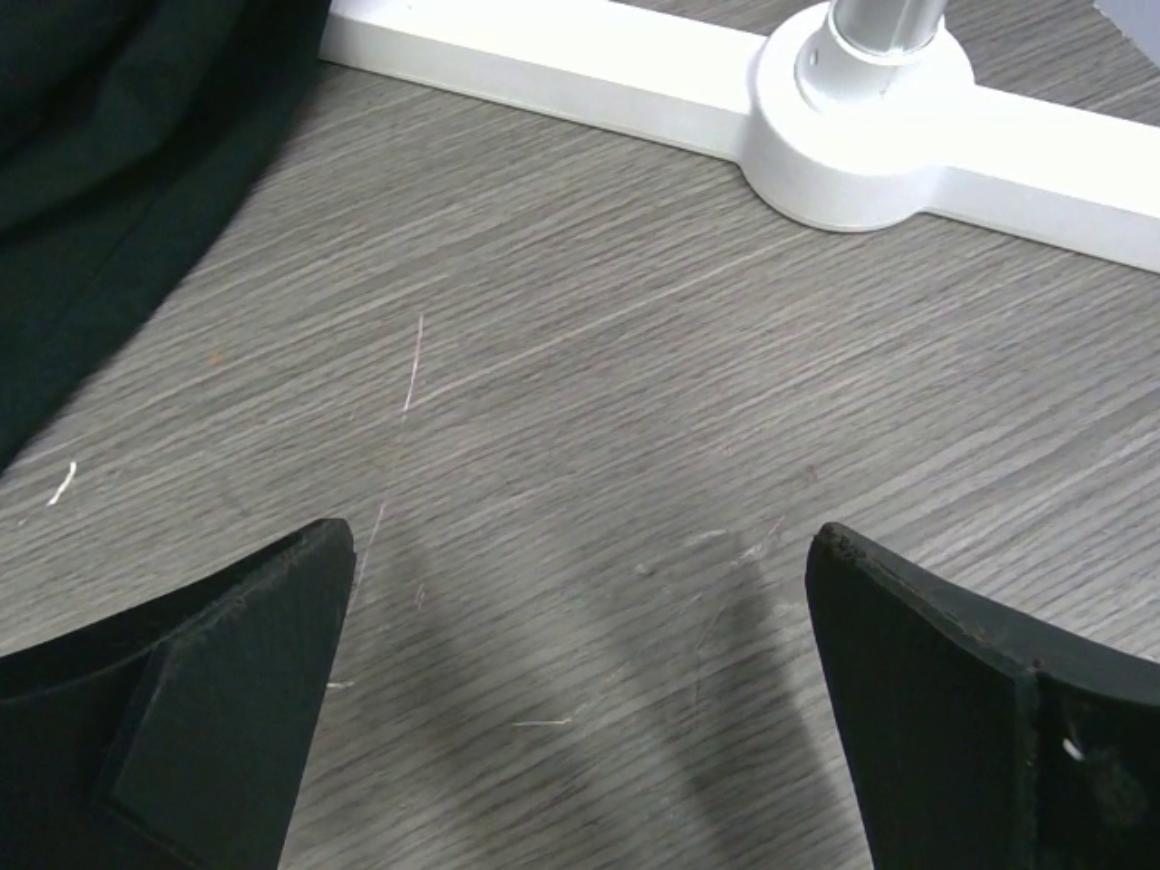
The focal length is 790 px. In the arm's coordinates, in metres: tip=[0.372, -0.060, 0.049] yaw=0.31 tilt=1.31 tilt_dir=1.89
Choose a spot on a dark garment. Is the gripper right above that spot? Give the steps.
Dark garment: at (57, 127)
Going straight down, the gripper lands at: (582, 586)
Offset right in the image ≈ -0.128 m
Offset up in the image ≈ 0.106 m
Image right, in the arm's axes = (cos(yaw), sin(yaw)) = (cos(0.31), sin(0.31)) = (0.952, 0.305)
Image up, in the arm's axes = (-sin(yaw), cos(yaw)) = (-0.305, 0.952)
Move = offset right × image right + offset up × image up = -0.128 × (0.952, 0.305) + 0.106 × (-0.305, 0.952) = (-0.154, 0.062) m
Target = tip + move = (0.372, -0.060) + (-0.154, 0.062) = (0.218, 0.002) m
Distance to move = √((-0.154)² + 0.062²) = 0.166 m
Lined up (within 0.02 m)? 0.166 ≥ 0.02, so no
